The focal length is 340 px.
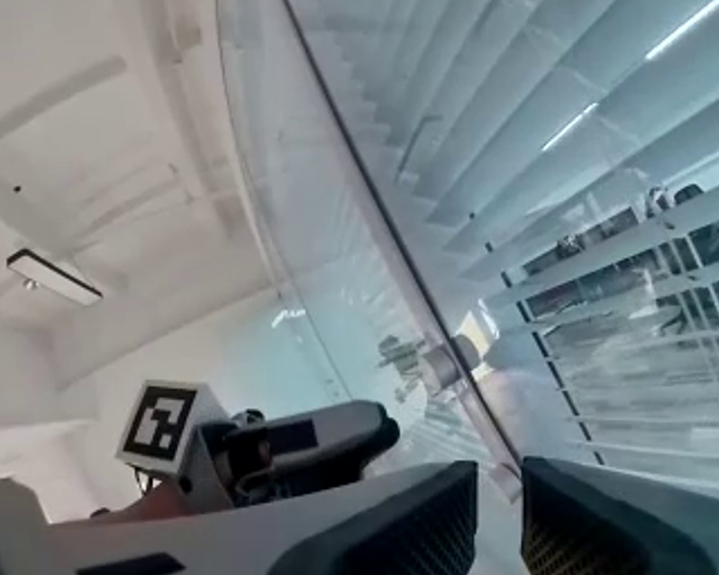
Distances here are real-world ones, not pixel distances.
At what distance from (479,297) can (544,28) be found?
0.169 m

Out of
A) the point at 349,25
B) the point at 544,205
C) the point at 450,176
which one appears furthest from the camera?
the point at 349,25

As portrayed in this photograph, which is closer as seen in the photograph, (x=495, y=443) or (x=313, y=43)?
(x=495, y=443)

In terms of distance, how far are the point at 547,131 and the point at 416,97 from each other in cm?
10.8

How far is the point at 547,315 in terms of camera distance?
172mm

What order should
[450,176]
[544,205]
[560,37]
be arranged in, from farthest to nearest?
[450,176] → [544,205] → [560,37]

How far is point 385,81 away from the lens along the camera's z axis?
0.763ft

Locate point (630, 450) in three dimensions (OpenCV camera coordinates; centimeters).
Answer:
(15.5, 10.3, 14.7)

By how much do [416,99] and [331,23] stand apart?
0.147 metres

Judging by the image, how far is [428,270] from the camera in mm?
242

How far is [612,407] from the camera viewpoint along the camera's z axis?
0.152m

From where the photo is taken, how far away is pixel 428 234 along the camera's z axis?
0.245 m

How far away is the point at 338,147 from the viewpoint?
27.7 cm

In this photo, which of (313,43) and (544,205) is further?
(313,43)

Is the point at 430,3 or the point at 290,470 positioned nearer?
the point at 430,3

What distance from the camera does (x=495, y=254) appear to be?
19.3cm

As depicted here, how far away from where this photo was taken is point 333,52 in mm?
278

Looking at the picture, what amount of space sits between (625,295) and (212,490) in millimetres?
263

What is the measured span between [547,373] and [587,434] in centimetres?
5.3

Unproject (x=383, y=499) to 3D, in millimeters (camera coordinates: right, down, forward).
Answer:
(3, 53, 79)

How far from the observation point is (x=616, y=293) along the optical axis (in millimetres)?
125

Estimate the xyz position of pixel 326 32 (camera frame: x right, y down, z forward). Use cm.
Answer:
(-4.5, -22.6, 28.1)

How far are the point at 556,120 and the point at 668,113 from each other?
5.0 cm
